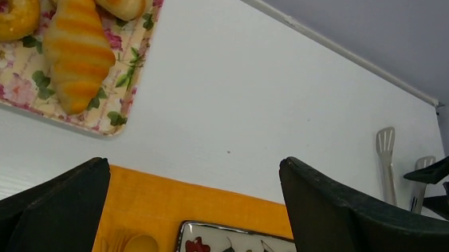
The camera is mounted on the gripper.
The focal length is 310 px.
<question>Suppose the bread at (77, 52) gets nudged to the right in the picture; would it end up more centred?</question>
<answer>yes</answer>
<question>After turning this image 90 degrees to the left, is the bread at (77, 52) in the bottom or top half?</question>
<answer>bottom</answer>
